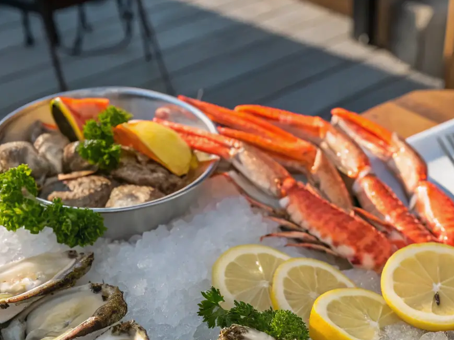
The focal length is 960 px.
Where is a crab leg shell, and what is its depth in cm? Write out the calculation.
Position in the image: (237, 157)
Endpoints: (159, 120), (289, 177)
Size in the image = √((289 − 159)² + (177 − 120)²) = 142 px
Actual size ≈ 10.6 cm
Distance = focal length × actual size ÷ size in the image = 960 × 10.6 ÷ 142 = 71.7 cm
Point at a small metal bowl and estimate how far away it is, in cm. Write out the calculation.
Position in the image: (138, 110)
Endpoints: (10, 114), (200, 183)
Size in the image = √((200 − 10)² + (183 − 114)²) = 202 px
Actual size ≈ 15.4 cm
Distance = focal length × actual size ÷ size in the image = 960 × 15.4 ÷ 202 = 73.2 cm
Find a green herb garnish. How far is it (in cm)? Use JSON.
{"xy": [41, 213], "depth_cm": 63.6}
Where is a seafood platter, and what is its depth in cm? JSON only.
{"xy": [193, 296], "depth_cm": 61.8}
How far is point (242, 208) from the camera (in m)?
0.698
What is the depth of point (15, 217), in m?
0.634
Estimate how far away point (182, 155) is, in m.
0.711
